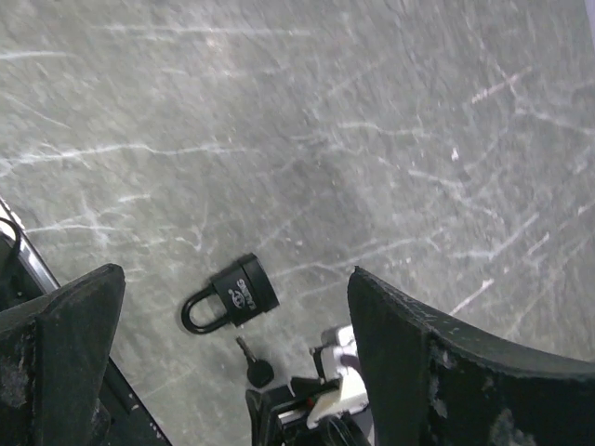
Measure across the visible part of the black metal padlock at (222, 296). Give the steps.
True span ~ 5.2 cm
Endpoints: (213, 277), (237, 325)
Span in the image = sqrt((237 - 213)**2 + (325 - 277)**2) = 54 px
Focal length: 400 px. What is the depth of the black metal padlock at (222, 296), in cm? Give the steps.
Depth = focal length * true span / span in the image = 400 * 5.2 / 54 = 38.5 cm
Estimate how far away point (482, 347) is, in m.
0.075
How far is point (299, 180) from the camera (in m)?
0.405
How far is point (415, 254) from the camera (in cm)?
46.9
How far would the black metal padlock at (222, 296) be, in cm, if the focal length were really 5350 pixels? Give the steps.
Depth = focal length * true span / span in the image = 5350 * 5.2 / 54 = 515.2 cm
